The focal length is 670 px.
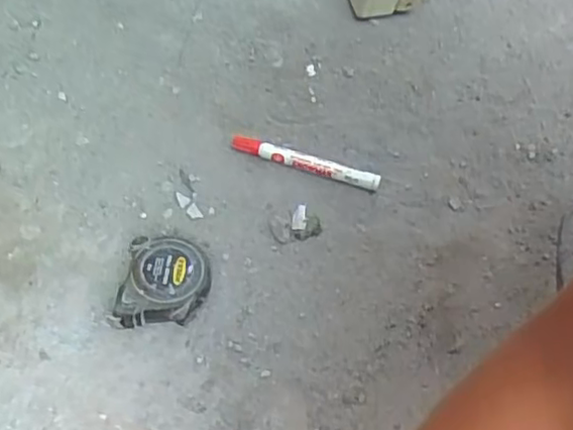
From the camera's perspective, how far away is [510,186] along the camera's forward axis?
671 mm

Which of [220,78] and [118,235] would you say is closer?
[118,235]

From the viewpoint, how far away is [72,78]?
0.708 metres

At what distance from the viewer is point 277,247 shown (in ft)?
2.044

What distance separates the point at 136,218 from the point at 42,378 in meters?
0.163

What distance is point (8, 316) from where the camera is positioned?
0.571 metres

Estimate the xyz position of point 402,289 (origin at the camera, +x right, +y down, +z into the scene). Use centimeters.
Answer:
(10.4, 6.7, 61.1)

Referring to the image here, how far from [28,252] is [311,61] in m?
0.351

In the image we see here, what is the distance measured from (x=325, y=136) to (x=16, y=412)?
0.380 meters

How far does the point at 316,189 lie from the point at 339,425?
0.226 m

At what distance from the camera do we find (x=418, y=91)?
0.713 m

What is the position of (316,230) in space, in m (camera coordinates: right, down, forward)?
(0.028, 0.015, 0.635)

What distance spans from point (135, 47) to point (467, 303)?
432mm

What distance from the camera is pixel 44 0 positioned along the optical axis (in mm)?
758

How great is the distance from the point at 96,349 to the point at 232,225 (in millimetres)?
167

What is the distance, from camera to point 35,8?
0.755 m

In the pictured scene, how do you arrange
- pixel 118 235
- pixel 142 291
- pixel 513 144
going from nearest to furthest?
pixel 142 291 → pixel 118 235 → pixel 513 144

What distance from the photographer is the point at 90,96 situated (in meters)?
0.698

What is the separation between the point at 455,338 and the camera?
58.9 centimetres

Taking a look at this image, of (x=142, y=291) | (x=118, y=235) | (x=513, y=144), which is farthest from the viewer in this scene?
(x=513, y=144)

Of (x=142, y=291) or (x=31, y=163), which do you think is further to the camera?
(x=31, y=163)

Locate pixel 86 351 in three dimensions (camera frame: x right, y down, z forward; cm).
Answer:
(-16.6, 11.4, 55.7)

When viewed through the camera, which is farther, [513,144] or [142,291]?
[513,144]
